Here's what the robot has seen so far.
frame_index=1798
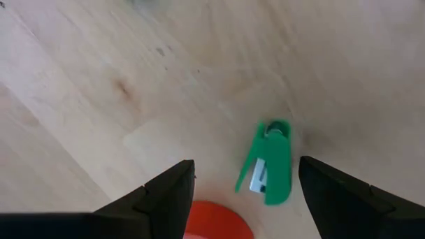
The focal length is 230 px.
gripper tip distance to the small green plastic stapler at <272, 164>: 1.3 cm
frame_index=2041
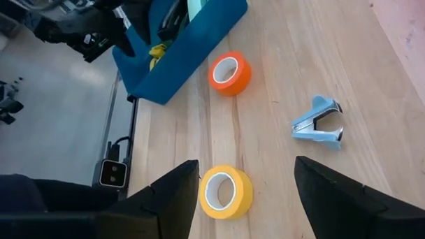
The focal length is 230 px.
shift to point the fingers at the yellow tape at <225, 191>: 0.9 cm left / 12.0 cm down
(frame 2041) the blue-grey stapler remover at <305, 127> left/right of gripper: right
